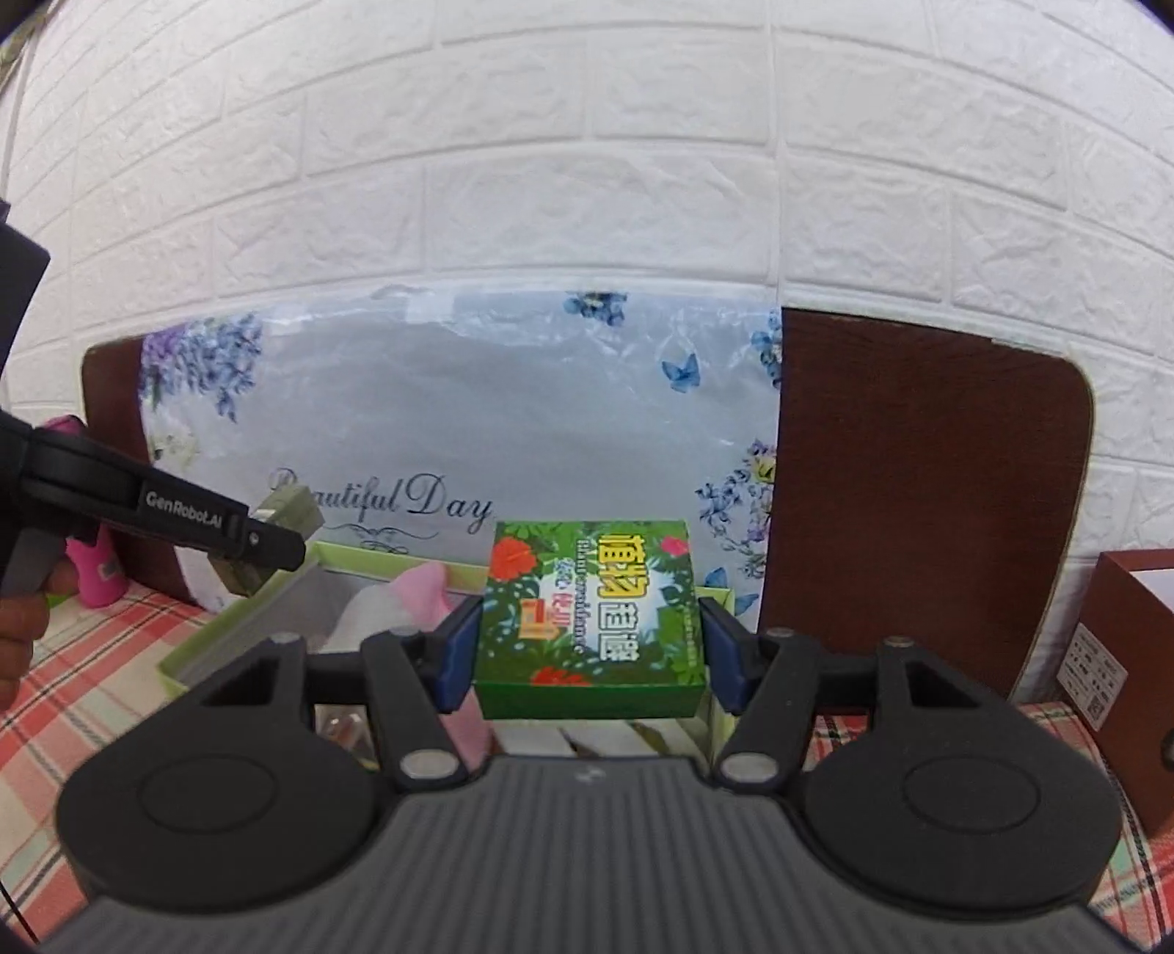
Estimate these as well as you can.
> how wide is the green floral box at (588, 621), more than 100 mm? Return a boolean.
false
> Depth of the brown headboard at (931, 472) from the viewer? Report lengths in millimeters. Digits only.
252
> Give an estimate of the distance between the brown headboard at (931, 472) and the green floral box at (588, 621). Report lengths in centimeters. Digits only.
22.6
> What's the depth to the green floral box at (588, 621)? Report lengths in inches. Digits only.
5.0
